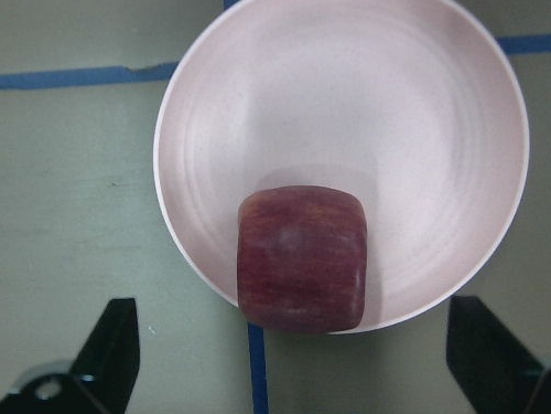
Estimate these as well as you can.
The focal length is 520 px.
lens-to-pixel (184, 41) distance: 279 millimeters
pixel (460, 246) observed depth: 301 millimeters
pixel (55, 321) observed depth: 330 millimeters
